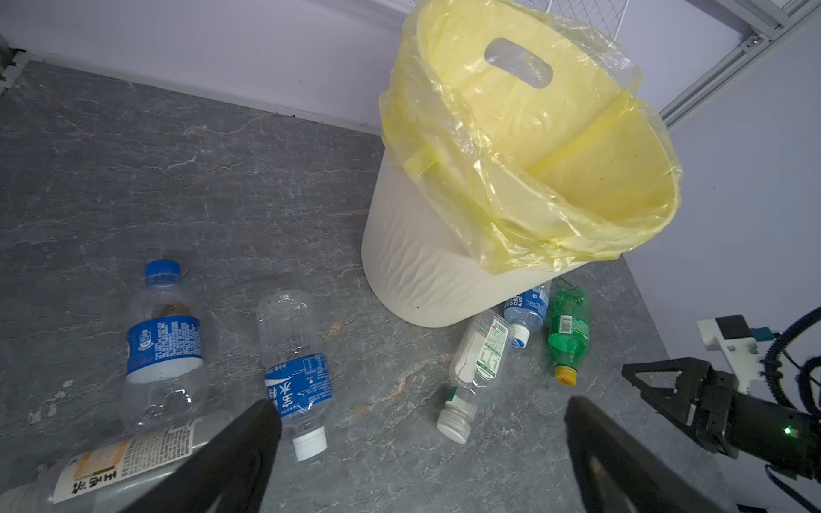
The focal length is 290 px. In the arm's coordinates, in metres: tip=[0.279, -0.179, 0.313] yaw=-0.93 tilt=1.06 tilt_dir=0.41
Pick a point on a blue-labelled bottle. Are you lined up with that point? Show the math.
Blue-labelled bottle: pixel (297, 380)
Going straight down, the gripper lands at: (321, 435)
Gap right in the picture ≈ -0.032 m
Gap up in the picture ≈ 0.045 m
Picture right, in the arm's axes = (cos(yaw), sin(yaw)) = (cos(-0.93), sin(-0.93)) = (0.598, -0.802)
Picture up, in the arm's axes = (-sin(yaw), cos(yaw)) = (0.802, 0.598)
Move = gap right * picture right + gap up * picture up = -0.032 * (0.598, -0.802) + 0.045 * (0.802, 0.598) = (0.017, 0.053) m
Target = tip + move = (0.279, -0.179) + (0.017, 0.053) = (0.296, -0.126) m
Distance to move = sqrt(0.017^2 + 0.053^2) = 0.056 m
Lined up (within 0.02 m)? 0.056 >= 0.02, so no
